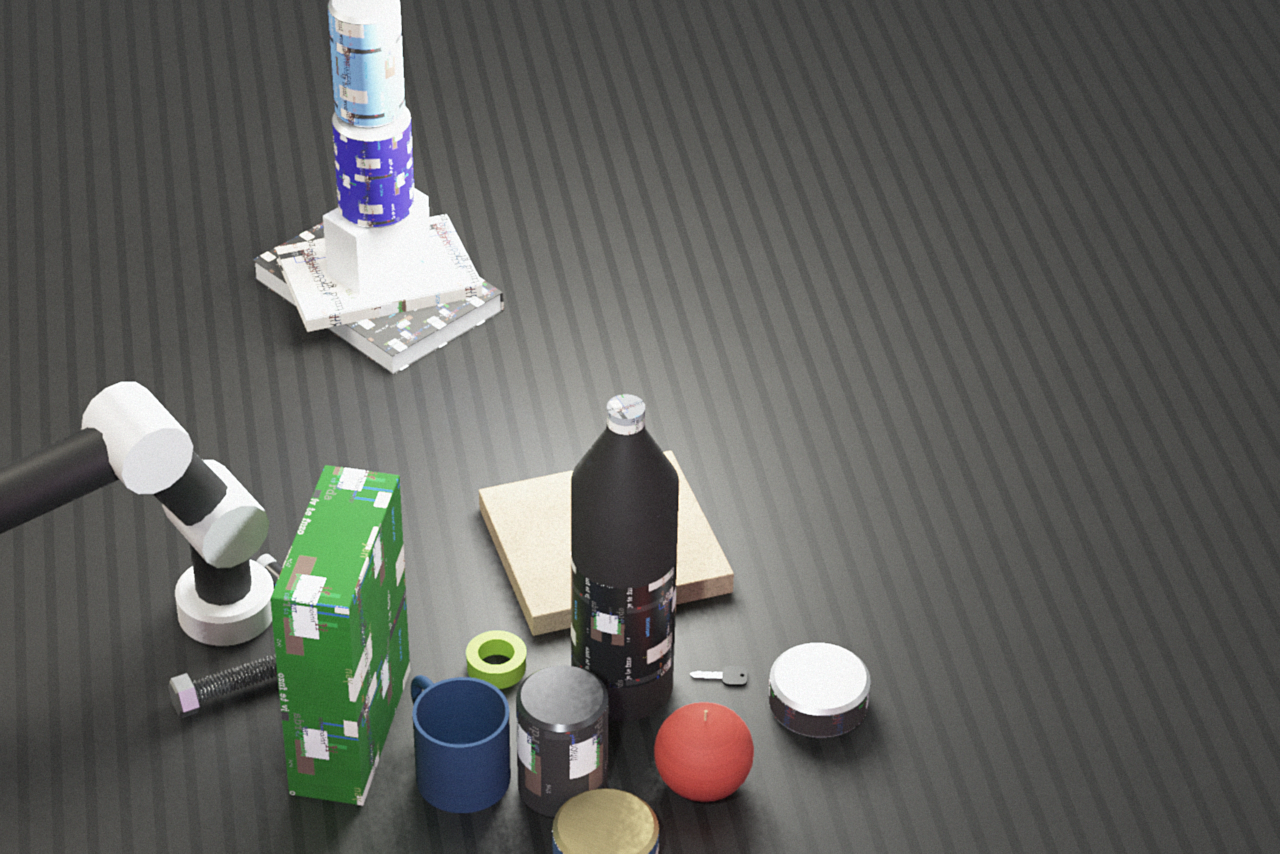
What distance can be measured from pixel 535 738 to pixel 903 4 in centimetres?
131.2

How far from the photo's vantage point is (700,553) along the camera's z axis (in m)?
2.515

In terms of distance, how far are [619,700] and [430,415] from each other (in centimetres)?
43.8

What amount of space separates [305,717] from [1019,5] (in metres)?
1.426

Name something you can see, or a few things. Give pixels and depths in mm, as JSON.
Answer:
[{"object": "bottle", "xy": [625, 563], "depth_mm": 2271}]

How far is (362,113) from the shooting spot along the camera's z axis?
8.696ft

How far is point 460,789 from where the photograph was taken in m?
2.290

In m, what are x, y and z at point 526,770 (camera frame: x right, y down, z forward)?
(-0.092, 0.278, 2.283)

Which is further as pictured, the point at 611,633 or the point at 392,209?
the point at 392,209

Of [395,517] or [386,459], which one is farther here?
[386,459]

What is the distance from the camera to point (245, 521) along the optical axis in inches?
93.63

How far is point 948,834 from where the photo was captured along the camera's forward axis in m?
2.298

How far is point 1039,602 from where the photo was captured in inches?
98.71

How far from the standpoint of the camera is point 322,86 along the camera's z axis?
3115mm

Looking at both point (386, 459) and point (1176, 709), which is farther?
point (386, 459)

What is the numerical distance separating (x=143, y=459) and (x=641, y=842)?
503mm

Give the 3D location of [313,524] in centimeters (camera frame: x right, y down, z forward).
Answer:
(-25.9, 7.7, 223.9)

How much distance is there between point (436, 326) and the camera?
2.756 meters
